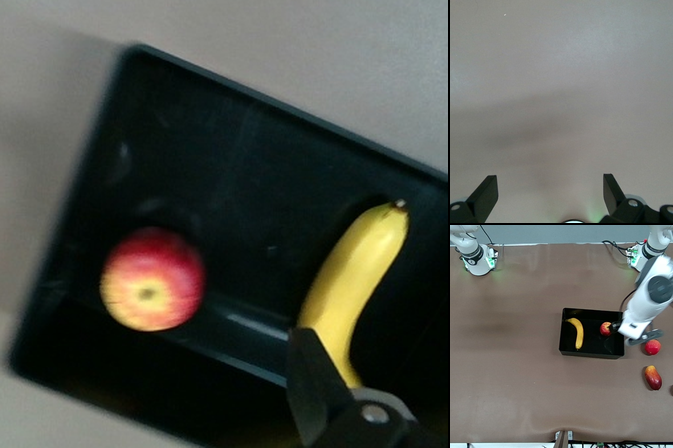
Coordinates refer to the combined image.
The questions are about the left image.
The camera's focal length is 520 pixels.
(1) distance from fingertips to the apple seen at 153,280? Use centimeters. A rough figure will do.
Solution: 20 cm
